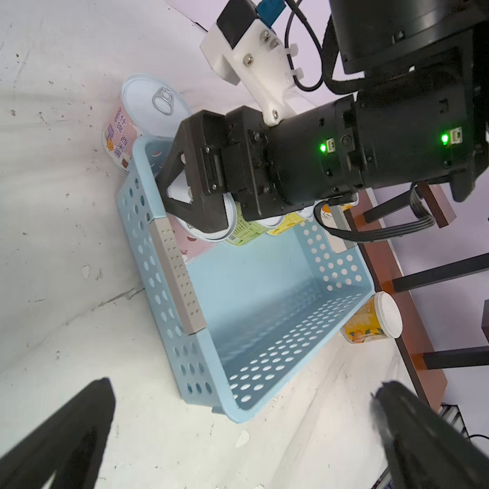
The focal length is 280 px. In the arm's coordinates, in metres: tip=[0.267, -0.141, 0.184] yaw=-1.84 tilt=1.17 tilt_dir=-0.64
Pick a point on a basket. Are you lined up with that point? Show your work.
Basket: at (248, 309)
Where the gripper would land if lowered straight down: (101, 412)
Error right in the picture ≈ 0.137 m
Error up in the picture ≈ 0.102 m
Picture right, in the arm's axes = (cos(yaw), sin(yaw)) = (cos(-1.84), sin(-1.84)) = (-0.266, -0.964)
Picture up, in the arm's axes = (-sin(yaw), cos(yaw)) = (0.964, -0.266)
Move = error right × picture right + error up × picture up = 0.137 × (-0.266, -0.964) + 0.102 × (0.964, -0.266) = (0.062, -0.159) m
New position = tip + move = (0.267, -0.141) + (0.062, -0.159) = (0.329, -0.300) m
Distance to move = √(0.062² + (-0.159)²) = 0.171 m
Lined up (within 0.02 m)? 0.171 ≥ 0.02, so no
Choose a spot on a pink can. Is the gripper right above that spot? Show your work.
Pink can: at (150, 111)
Where the gripper would land if lowered straight down: (101, 412)
Error right in the picture ≈ -0.038 m (measured parallel to the ground, though from here the point appears right of the landing spot)
Error up in the picture ≈ 0.227 m
Picture right, in the arm's axes = (cos(yaw), sin(yaw)) = (cos(-1.84), sin(-1.84)) = (-0.266, -0.964)
Picture up, in the arm's axes = (-sin(yaw), cos(yaw)) = (0.964, -0.266)
Move = error right × picture right + error up × picture up = -0.038 × (-0.266, -0.964) + 0.227 × (0.964, -0.266) = (0.229, -0.024) m
New position = tip + move = (0.267, -0.141) + (0.229, -0.024) = (0.496, -0.165) m
Distance to move = √(0.229² + (-0.024)²) = 0.230 m
Lined up (within 0.02 m)? 0.230 ≥ 0.02, so no
